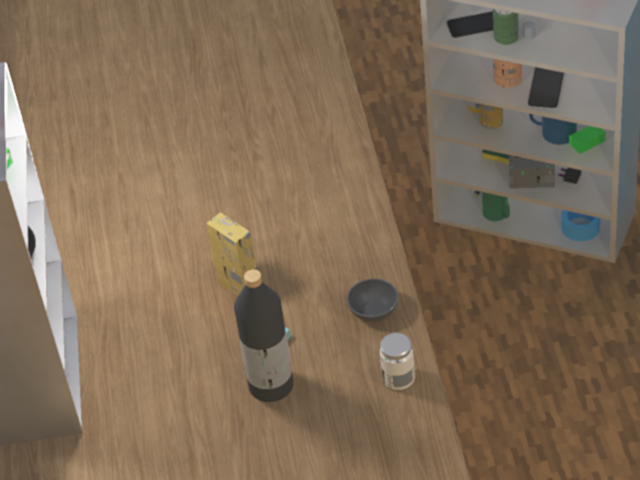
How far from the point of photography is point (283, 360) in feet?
10.914

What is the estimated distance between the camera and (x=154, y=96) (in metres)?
4.042

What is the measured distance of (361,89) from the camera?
5360 millimetres

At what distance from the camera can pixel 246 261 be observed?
3503 millimetres

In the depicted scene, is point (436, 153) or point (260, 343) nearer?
point (260, 343)

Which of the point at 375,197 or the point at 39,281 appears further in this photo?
the point at 375,197

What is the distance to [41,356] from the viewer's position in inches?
126.30

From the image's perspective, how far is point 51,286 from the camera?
341.2cm

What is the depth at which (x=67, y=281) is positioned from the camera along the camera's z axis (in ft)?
11.521

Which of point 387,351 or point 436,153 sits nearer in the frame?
point 387,351

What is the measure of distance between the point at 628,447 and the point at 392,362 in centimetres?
123.4

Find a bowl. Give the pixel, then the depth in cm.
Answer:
(372, 299), 354.1 cm

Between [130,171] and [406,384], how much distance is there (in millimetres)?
881

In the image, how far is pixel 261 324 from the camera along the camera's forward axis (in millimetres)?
3227

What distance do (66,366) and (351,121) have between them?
883mm

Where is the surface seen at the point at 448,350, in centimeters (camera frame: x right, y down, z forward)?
(33.6, 28.9, 461.4)

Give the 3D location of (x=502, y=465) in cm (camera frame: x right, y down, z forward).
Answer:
(44.9, 55.5, 434.3)

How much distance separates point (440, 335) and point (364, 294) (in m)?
1.145

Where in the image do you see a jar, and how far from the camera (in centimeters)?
(397, 361), 331.8 centimeters
